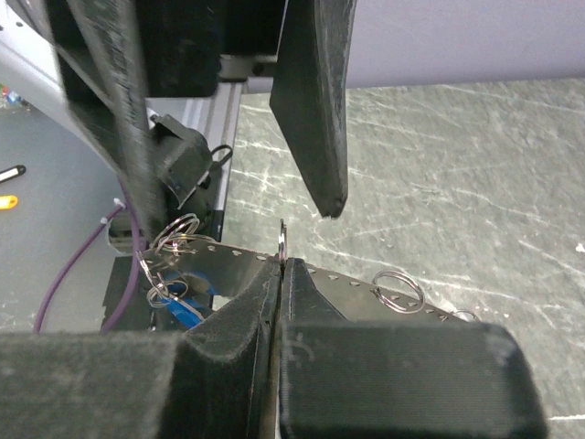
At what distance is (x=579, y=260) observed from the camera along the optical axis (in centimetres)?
44.8

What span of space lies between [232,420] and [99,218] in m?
0.54

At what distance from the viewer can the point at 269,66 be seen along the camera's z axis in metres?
0.18

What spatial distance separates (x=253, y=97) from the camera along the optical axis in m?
0.67

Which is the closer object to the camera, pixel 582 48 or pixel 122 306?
pixel 122 306

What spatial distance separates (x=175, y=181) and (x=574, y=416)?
442 mm

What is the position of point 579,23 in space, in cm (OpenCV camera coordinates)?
(44.4, -30.4, 59.6)

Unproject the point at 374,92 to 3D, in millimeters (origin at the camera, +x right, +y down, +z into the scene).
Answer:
(136, -209, 651)

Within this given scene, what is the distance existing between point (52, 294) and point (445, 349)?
1.755ft

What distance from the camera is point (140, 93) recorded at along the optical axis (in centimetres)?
11.1

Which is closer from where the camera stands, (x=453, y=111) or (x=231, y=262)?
(x=231, y=262)

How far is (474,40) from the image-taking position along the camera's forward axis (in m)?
0.62

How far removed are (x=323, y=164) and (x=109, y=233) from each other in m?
0.45

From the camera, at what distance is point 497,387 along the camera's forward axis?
3.0 centimetres

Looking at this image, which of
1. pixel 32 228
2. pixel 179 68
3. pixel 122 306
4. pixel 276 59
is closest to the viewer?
pixel 179 68

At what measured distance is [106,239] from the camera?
0.51 m

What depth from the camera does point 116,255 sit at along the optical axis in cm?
49.9
